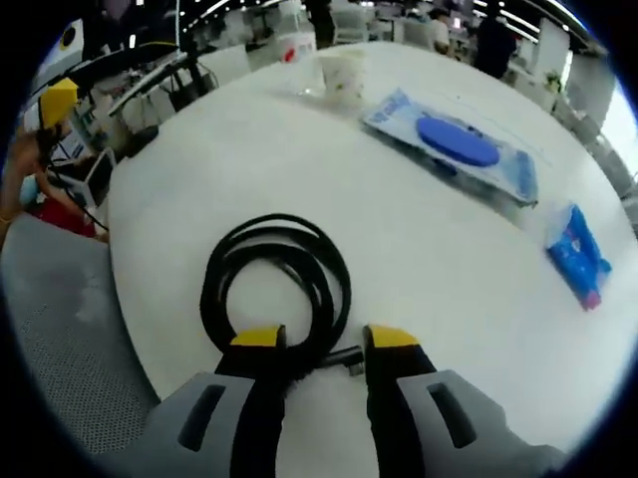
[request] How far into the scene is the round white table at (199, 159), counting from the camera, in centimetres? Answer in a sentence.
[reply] I'd say 23.0 cm.
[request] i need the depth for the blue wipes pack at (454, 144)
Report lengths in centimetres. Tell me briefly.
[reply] About 17.9 cm.
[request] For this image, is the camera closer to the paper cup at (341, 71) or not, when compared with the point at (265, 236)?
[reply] no
